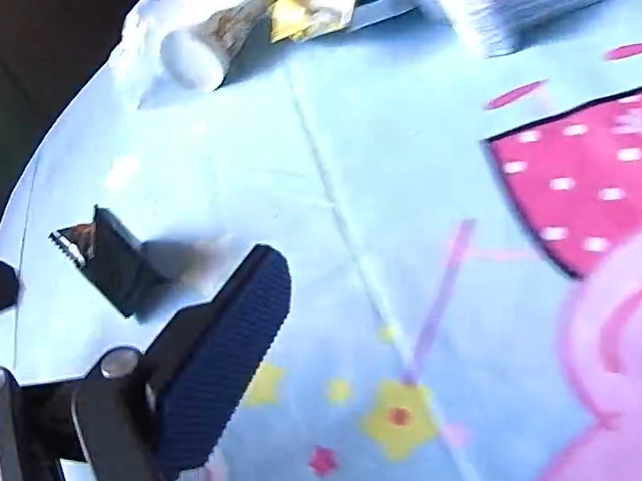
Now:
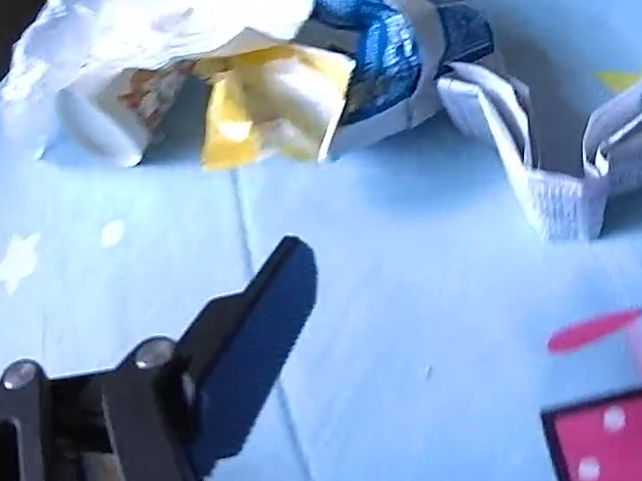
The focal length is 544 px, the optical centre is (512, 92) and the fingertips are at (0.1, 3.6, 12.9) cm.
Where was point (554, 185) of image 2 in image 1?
[472, 2]
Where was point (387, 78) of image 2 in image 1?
out of view
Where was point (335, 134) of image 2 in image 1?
[353, 11]
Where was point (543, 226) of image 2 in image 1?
[482, 51]
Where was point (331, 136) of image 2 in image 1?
[351, 13]
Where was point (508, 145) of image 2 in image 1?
out of view
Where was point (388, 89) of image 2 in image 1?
out of view
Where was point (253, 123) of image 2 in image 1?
[303, 11]
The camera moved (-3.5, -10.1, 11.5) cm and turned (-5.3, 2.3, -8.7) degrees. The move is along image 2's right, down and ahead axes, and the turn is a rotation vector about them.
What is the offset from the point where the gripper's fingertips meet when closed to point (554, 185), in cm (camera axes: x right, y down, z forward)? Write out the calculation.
Same point in image 1: (472, 2)
Lens distortion: small
Without the rotation = (472, 2) rotated by (5.3, -2.3, 8.7) degrees = (467, -58)
Parallax in y = -58 - 185 = -243 px
Pixels from centre = -58 - 92 = -150 px
Depth = (focal length × move down - pixels from centre × move ahead) / parallax = (544 × (-10.1) - (-150) × 11.5) / (-243) = (-5494.4 - (-1725)) / (-243) = -3769.4 / (-243) = 15.5 cm
Right of the camera = (x - centre x) × depth / focal length = (554 - 512) × 15.5 / 544 = 1.2 cm
Down from the camera = (y - centre y) × depth / focal length = (185 - 92) × 15.5 / 544 = 2.6 cm
From the fingertips = (right, down, depth) - fingertips = (1.2, 2.6, 15.5) - (0.1, 3.6, 12.9) = (1.1, -1.0, 2.6) cm
Between the fingers? no
